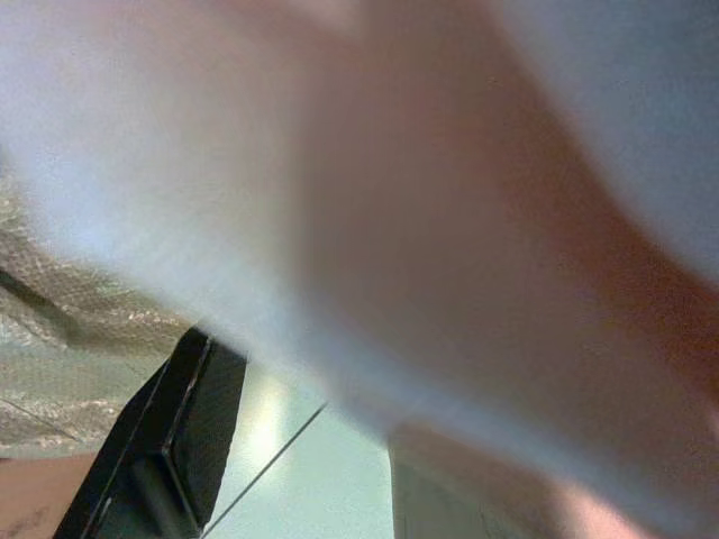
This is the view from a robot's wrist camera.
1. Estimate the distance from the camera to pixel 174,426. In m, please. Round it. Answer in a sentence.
The camera sees pixel 174,426 at a depth of 0.07 meters.
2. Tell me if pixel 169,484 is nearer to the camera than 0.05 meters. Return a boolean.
False
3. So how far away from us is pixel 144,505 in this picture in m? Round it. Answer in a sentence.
Pixel 144,505 has a depth from the camera of 0.07 meters.
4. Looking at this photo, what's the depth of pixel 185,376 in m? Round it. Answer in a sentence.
Pixel 185,376 lies at roughly 0.08 meters from the camera.
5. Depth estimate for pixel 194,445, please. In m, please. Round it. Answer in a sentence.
The distance from the camera to pixel 194,445 comes out to 0.08 meters.
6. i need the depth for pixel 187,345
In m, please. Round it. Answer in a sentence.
The distance from the camera to pixel 187,345 comes out to 0.09 meters.
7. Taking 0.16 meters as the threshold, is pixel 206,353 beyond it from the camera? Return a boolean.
False
